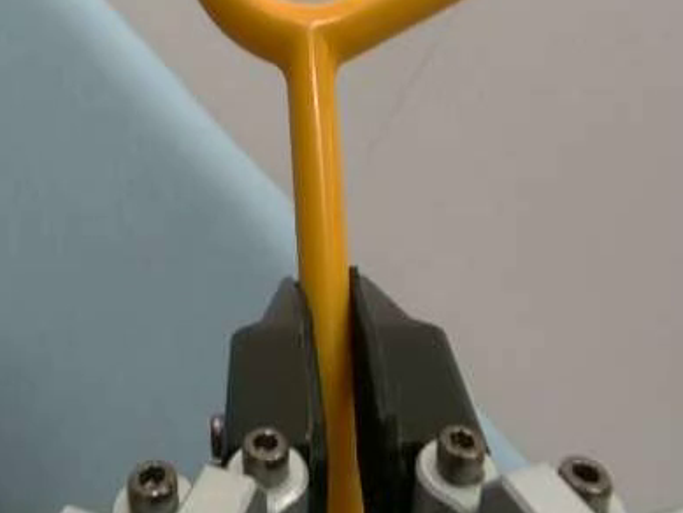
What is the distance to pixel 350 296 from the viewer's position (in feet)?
0.428

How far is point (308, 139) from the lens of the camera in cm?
13.4

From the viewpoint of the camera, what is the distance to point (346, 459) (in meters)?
0.122

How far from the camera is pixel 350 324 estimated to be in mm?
128

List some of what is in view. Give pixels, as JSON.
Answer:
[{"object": "hook", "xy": [392, 2]}]

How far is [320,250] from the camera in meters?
0.129

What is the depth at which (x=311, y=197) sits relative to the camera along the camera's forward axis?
5.16 inches

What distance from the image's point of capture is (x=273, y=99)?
632mm
